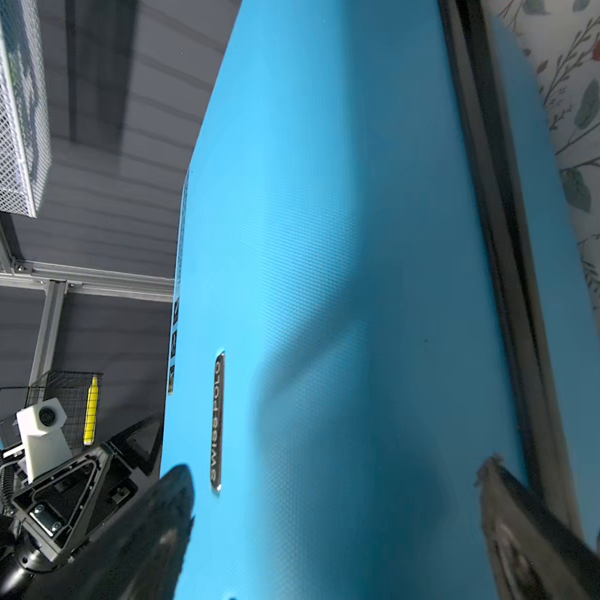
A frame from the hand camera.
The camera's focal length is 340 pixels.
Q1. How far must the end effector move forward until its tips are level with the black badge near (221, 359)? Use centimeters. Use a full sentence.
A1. For the fingertips to be even with the black badge near (221, 359), the arm must advance 5.2 centimeters.

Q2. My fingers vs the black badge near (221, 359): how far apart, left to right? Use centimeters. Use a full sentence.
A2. The lateral offset of the black badge near (221, 359) from the gripper fingertips is 4.7 centimeters left.

